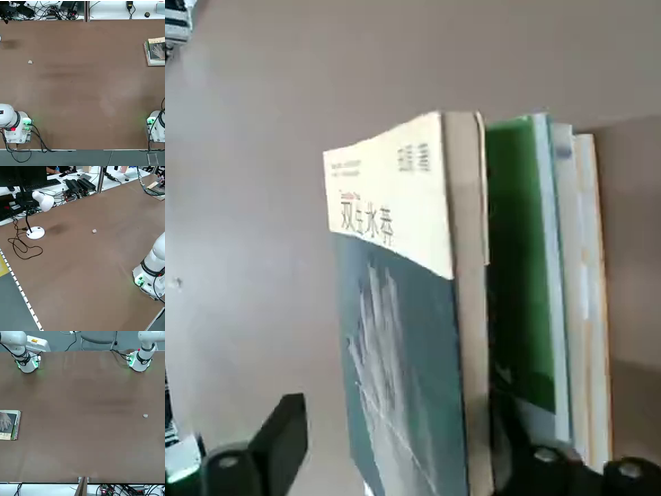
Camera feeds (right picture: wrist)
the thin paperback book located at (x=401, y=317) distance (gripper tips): 41 mm
